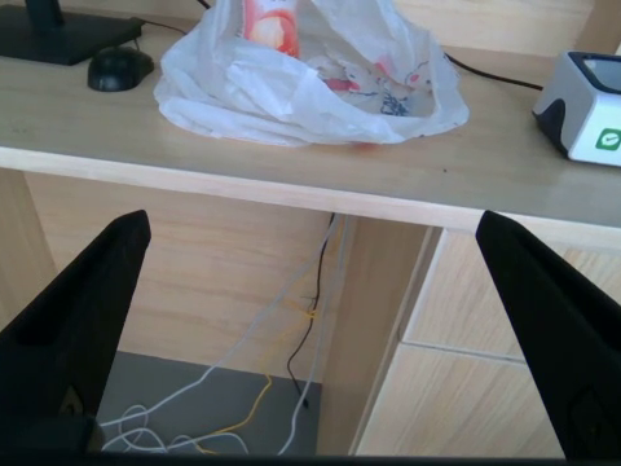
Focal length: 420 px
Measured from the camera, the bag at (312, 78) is 27.5 cm away.
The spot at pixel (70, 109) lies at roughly 36.3 cm from the camera.
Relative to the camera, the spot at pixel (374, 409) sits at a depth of 45.0 cm.
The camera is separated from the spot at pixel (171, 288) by 99.5 cm.
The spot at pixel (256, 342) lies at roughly 107.1 cm from the camera.
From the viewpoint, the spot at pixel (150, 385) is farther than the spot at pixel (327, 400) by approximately 22.0 cm.
